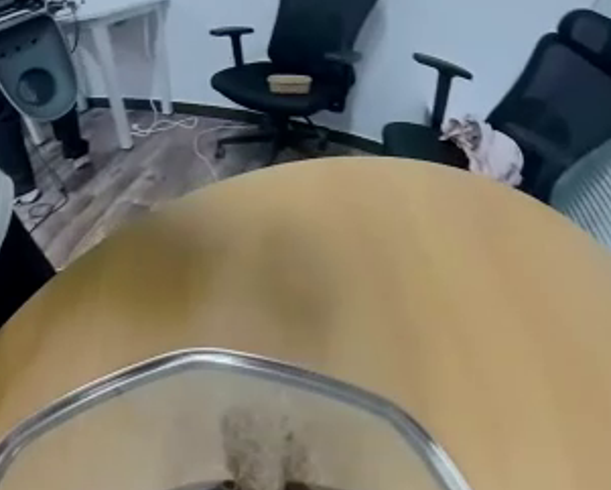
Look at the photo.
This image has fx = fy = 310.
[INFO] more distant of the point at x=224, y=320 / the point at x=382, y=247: The point at x=382, y=247.
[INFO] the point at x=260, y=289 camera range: 20.1 centimetres.
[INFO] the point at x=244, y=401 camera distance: 14.3 centimetres.
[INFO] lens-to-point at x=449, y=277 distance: 24.9 centimetres.
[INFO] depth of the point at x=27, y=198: 129.0 centimetres.
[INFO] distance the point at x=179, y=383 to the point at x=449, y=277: 22.1 centimetres.
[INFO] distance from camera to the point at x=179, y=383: 14.2 centimetres.
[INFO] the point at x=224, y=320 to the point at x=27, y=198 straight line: 182.2 centimetres.
